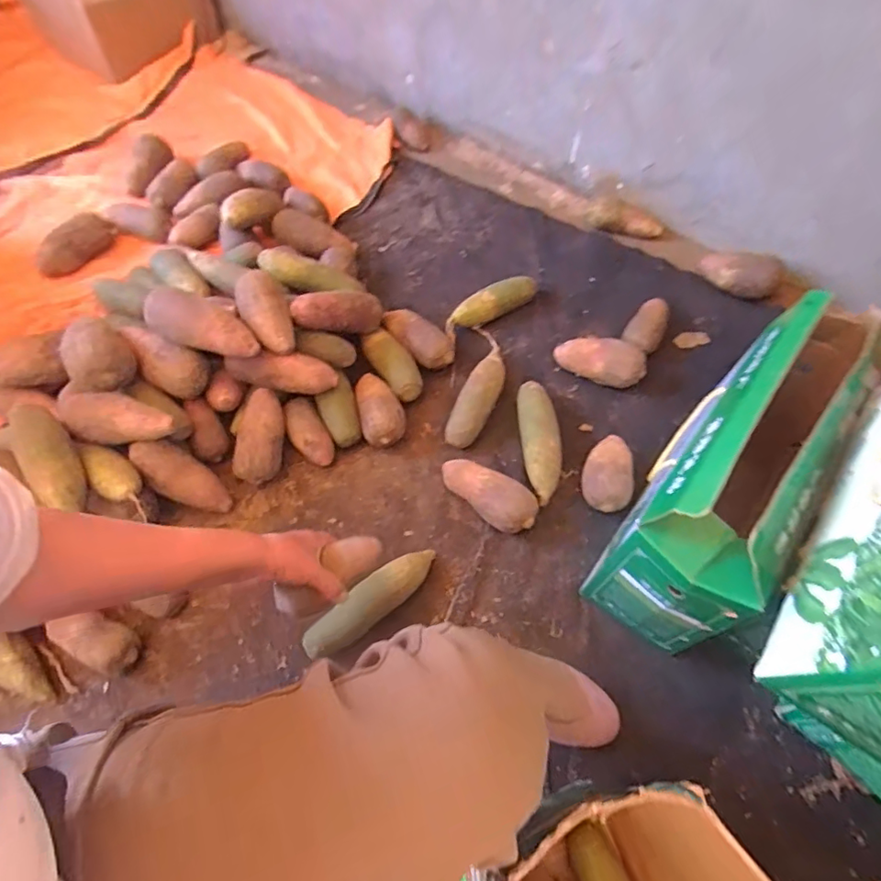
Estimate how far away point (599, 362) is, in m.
0.91
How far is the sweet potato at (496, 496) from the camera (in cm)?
82.6
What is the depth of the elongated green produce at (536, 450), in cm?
87.3
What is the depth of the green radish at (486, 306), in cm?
101.2
